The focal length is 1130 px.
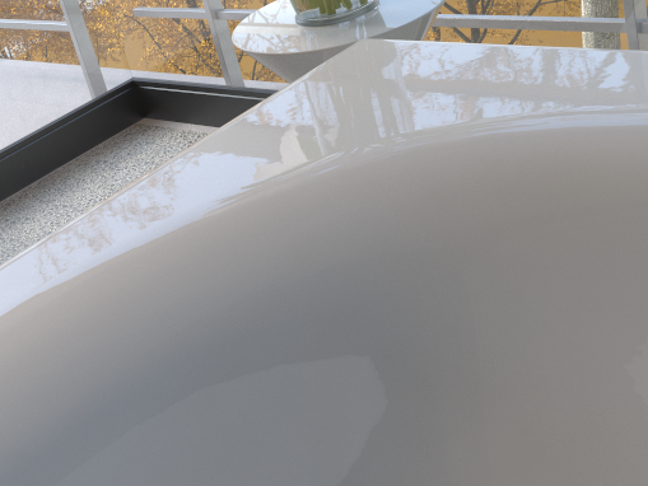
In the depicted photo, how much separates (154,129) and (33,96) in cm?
502

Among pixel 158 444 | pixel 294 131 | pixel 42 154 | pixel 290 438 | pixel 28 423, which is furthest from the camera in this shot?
pixel 42 154

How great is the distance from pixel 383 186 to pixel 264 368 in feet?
0.64

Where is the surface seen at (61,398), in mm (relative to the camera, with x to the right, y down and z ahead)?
(-202, 120, 873)

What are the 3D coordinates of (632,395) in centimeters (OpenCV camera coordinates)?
(26, 13, 97)

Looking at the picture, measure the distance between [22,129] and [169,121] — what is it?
493cm

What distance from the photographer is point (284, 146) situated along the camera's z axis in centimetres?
109

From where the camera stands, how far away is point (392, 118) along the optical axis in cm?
109

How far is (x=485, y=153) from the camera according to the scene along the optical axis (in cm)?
101

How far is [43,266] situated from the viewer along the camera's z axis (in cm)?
98

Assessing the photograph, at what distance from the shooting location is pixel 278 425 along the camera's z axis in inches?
38.1

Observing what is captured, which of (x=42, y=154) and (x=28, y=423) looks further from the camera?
(x=42, y=154)

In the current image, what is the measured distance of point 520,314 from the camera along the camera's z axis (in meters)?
0.99

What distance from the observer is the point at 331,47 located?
141cm

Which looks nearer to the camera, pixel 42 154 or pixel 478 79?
pixel 478 79

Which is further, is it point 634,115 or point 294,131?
point 294,131

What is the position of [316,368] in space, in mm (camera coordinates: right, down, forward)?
(-7, 107, 975)

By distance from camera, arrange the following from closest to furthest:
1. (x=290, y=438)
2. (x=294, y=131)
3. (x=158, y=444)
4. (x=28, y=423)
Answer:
(x=28, y=423) < (x=158, y=444) < (x=290, y=438) < (x=294, y=131)

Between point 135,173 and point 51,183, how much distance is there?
0.70 feet

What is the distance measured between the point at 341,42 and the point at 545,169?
503 mm

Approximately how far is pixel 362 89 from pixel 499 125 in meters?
0.20

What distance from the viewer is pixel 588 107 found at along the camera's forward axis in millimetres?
1013

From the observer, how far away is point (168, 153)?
8.31ft
